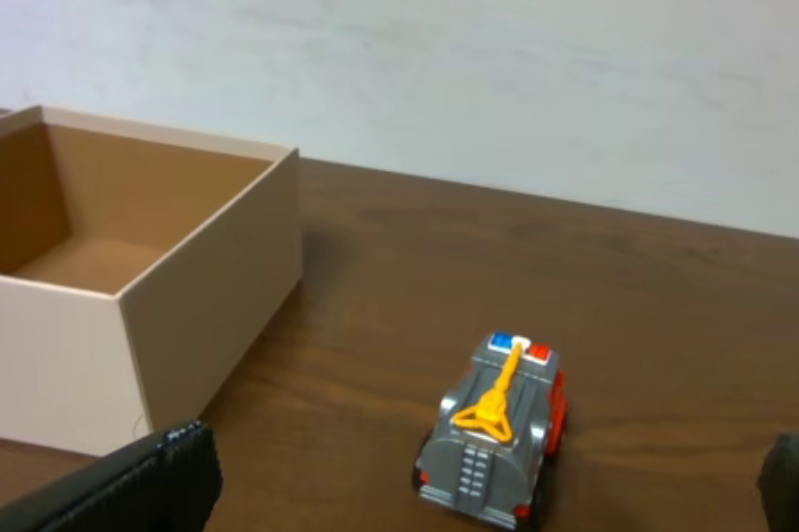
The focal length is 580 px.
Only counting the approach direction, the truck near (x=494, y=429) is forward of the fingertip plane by 0.11 m.
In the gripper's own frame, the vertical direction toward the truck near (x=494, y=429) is down.
